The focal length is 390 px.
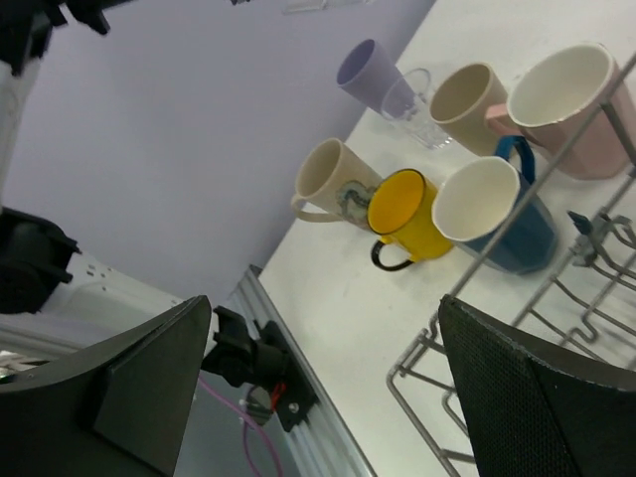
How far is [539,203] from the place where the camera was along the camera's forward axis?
0.340 meters

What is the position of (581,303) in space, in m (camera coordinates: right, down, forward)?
(0.209, 0.048, 0.315)

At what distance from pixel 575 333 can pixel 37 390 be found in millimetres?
384

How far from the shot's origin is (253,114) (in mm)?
734

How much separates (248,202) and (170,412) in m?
0.706

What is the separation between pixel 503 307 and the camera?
397 millimetres

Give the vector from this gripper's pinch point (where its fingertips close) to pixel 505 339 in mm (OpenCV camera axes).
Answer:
(44, 4, -58)

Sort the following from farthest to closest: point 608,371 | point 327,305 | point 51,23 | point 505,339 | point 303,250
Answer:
point 303,250
point 327,305
point 51,23
point 505,339
point 608,371

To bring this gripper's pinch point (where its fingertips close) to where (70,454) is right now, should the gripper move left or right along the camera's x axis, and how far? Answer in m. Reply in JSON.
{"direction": "left", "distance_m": 0.047}

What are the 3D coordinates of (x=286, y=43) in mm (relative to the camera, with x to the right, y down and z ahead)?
(-71, -367, 708)

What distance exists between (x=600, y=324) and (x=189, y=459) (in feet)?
2.336

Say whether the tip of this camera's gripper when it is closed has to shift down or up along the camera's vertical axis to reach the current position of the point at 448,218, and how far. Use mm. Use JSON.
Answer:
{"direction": "up", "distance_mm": 43}

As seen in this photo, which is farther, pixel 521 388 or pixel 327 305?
pixel 327 305

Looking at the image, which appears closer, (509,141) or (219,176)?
(509,141)

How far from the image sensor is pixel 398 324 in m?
0.491

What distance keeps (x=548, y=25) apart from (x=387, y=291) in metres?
0.411

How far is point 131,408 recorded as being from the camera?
93 millimetres

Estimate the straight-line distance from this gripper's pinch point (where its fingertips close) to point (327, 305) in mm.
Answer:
471

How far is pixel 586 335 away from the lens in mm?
330

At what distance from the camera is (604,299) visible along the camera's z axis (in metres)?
0.332

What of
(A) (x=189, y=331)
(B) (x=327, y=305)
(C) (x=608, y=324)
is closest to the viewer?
(A) (x=189, y=331)

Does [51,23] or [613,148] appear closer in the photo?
[51,23]

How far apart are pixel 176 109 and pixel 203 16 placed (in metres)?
0.158

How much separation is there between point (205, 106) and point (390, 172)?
35.0 cm

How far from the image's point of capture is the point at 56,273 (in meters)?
0.379

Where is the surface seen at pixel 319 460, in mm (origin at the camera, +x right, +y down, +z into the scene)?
(-8, 273, 490)

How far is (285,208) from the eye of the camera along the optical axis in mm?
836
